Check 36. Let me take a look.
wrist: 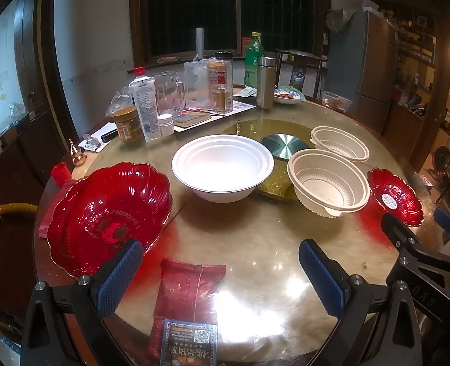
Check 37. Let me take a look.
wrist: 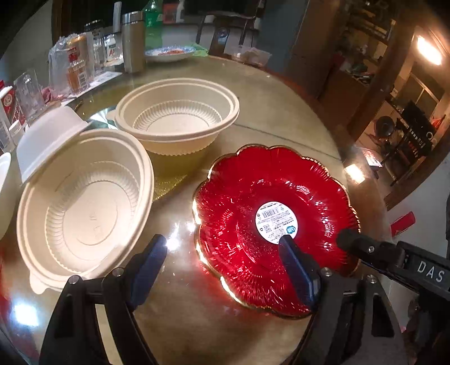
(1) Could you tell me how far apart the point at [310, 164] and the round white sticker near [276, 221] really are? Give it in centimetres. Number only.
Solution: 7.6
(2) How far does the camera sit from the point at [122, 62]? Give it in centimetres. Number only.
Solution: 36.9
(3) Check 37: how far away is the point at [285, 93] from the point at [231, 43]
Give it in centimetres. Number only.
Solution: 97.7
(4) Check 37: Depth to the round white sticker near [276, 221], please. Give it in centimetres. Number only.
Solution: 15.6
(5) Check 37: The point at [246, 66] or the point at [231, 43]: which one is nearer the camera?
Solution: point at [246, 66]
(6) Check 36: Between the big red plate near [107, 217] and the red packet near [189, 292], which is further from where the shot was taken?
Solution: big red plate
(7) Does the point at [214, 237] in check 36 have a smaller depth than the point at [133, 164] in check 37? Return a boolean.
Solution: False
